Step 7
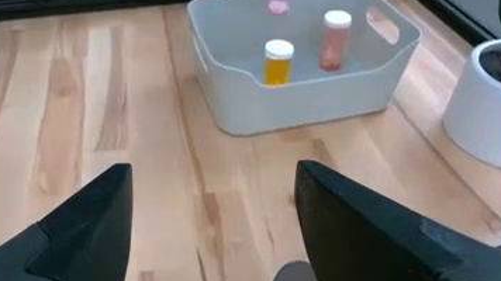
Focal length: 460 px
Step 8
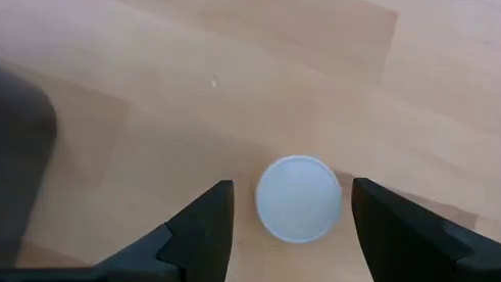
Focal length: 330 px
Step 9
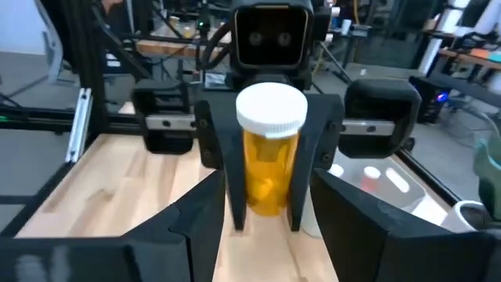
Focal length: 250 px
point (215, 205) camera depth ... 3.3 inches
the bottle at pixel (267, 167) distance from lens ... 4.0 inches
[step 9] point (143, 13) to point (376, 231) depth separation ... 63.0 inches
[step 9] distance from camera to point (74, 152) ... 19.6 inches
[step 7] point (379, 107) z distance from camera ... 18.2 inches
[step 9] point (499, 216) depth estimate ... 13.0 inches
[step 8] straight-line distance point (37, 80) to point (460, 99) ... 8.2 inches
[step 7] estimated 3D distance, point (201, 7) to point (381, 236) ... 16.7 inches
